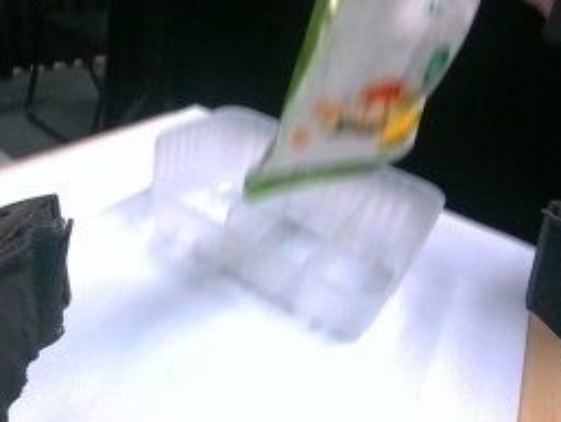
Input: Along the viewing direction, how far away is the surface at <404, 302>? Roughly is fine.
Output: 438 mm
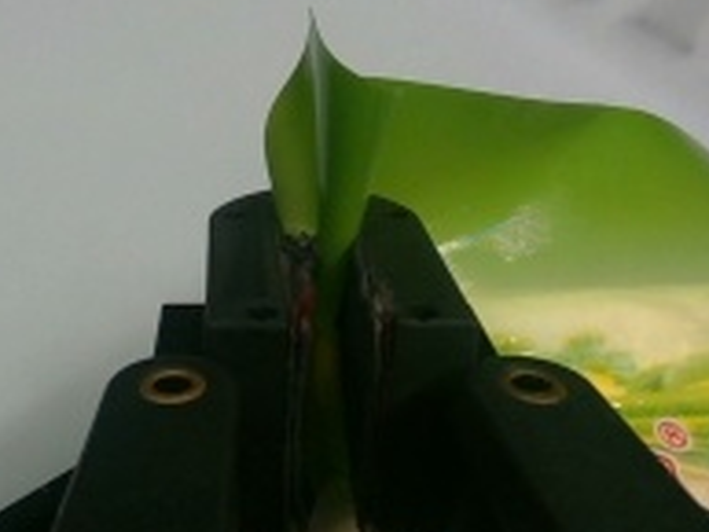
Input: Along the viewing direction, how far away is the surface at <244, 232>? Roughly is fine.
Output: 97 mm
